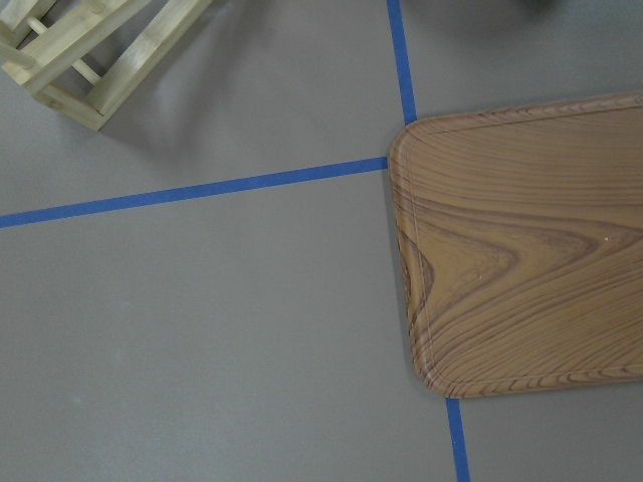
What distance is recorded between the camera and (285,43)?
0.377 metres

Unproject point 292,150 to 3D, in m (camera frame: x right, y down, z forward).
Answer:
(-0.023, -0.075, 0.376)

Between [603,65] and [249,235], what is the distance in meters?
0.306

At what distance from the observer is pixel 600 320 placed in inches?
13.65

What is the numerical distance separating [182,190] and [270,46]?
13.7 cm

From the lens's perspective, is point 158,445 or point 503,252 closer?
point 503,252

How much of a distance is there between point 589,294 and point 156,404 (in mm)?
348

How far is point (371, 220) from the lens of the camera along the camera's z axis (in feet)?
1.217

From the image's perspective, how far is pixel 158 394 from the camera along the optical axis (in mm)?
380

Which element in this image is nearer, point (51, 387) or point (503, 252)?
point (503, 252)

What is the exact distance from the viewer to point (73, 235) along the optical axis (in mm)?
386

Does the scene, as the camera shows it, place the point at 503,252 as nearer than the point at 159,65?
Yes

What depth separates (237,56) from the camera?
379 mm

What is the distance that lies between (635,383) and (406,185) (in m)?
0.232

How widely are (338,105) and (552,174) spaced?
0.563ft

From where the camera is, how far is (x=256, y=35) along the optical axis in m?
0.378

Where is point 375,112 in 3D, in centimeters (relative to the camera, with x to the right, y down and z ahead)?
(4.2, -10.4, 37.2)

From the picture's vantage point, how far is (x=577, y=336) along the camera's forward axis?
0.347 metres

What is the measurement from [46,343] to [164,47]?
10.27 inches

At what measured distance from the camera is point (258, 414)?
0.374 m

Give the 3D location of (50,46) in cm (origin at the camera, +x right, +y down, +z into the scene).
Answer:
(-17.1, -12.4, 29.2)
